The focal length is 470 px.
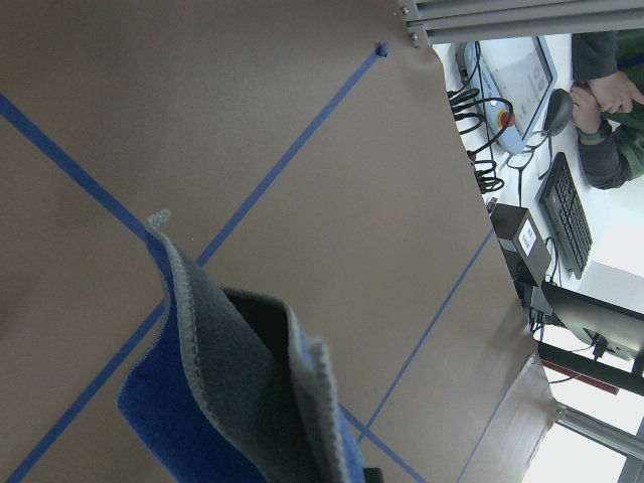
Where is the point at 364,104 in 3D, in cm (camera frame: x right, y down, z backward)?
(4.7, -15.8, -52.6)

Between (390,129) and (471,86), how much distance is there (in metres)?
0.318

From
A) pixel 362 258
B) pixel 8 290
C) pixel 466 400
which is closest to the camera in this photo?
pixel 8 290

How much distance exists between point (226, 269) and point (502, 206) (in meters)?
0.731

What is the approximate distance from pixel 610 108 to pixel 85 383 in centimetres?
125.3

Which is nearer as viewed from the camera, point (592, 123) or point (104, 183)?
point (104, 183)

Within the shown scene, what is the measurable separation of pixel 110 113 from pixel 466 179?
52.1 centimetres

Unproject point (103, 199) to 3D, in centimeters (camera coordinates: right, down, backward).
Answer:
(-16.8, -3.4, -35.9)

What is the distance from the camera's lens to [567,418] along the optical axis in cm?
140.1

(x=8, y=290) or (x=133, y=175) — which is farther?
(x=133, y=175)

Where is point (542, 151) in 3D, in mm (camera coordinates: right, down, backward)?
(512, -216, -1088)

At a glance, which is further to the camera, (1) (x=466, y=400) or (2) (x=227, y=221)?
(1) (x=466, y=400)

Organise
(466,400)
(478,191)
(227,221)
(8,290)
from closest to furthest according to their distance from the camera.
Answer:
(8,290) < (227,221) < (478,191) < (466,400)

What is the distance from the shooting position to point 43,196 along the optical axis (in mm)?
331

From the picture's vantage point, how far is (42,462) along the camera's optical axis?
0.372m

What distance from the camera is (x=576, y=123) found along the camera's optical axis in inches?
46.59

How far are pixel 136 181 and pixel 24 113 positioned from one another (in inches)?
3.47

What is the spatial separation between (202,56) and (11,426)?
12.74 inches

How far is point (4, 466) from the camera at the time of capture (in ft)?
1.157

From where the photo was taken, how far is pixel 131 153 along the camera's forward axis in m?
0.366

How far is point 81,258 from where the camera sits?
1.172 ft

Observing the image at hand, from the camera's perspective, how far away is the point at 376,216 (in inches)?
23.11

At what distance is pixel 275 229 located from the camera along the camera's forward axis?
0.481 m
